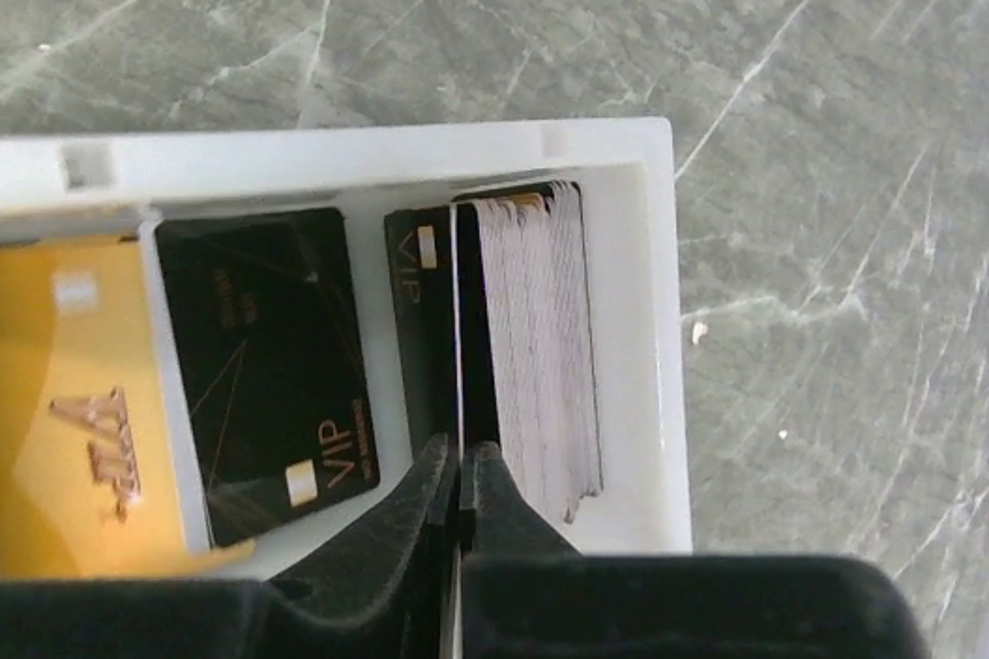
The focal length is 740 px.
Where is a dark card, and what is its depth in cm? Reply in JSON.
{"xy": [261, 294], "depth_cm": 19.5}
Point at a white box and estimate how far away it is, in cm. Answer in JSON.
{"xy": [6, 190], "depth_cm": 10.7}
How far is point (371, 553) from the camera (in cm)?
8.8
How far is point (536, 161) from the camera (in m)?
0.154
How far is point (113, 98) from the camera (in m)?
0.180
